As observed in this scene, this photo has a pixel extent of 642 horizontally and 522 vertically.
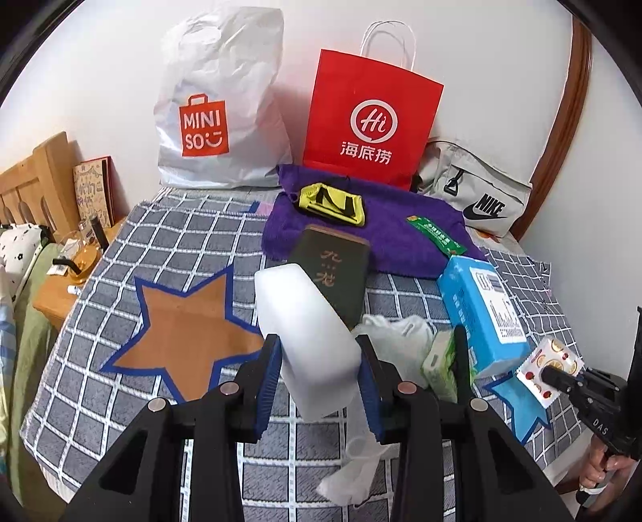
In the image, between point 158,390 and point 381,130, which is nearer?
point 158,390

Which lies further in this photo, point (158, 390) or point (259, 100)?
point (259, 100)

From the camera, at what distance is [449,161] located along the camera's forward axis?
16.72 inches

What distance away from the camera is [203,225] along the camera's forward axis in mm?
332

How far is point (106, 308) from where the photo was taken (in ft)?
0.67

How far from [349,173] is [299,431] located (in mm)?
434

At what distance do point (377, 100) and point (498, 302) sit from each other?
1.211 ft

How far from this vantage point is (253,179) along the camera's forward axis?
1.275 ft

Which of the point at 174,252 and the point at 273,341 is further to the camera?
the point at 174,252

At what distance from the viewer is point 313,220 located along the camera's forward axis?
1.158 feet

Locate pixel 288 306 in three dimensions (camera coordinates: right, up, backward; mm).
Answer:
(-15, -14, -130)

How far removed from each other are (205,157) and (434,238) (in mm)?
410

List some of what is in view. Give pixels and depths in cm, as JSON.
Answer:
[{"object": "bed", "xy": [181, 237], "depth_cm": 30.9}]

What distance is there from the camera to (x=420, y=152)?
0.41 metres

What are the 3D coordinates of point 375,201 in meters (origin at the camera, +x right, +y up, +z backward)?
(0.114, 0.151, -0.457)

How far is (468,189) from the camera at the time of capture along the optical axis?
435mm

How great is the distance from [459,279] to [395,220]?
187 mm

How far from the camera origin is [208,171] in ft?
1.18
